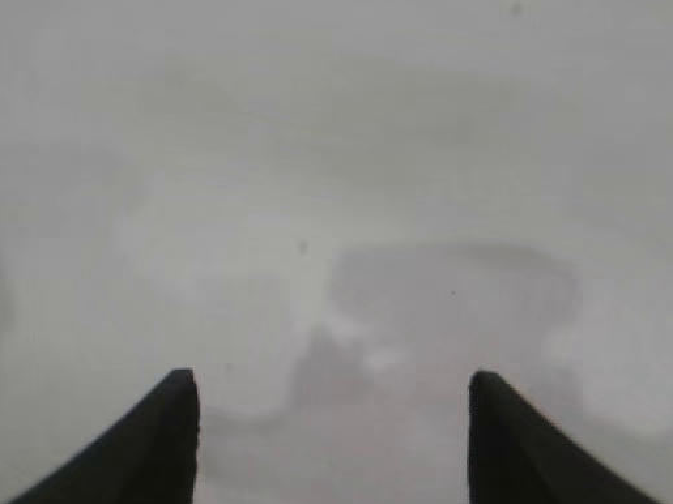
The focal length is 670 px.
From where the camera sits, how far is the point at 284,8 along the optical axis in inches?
10.25

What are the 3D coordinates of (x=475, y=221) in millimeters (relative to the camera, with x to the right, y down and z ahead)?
(48, -11, 234)

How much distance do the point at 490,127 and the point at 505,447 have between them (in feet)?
0.52

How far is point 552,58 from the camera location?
0.24 meters

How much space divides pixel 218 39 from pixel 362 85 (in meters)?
0.06

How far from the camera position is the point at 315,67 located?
0.25 m

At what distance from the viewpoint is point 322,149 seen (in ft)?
0.81

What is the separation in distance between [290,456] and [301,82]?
0.14m

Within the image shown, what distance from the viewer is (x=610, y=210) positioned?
227 mm

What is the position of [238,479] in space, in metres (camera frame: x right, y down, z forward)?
(-0.034, 0.078, 0.232)

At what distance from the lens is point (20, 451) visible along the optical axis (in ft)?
0.81

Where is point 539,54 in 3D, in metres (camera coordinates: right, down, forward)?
(0.072, -0.071, 0.241)

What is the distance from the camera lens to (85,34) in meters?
0.27

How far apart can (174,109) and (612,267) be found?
6.69 inches

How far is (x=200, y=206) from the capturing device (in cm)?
25.2

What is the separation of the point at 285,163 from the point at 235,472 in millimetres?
111

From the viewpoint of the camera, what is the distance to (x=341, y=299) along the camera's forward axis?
9.31 inches

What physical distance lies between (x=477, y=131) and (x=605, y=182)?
1.83 inches
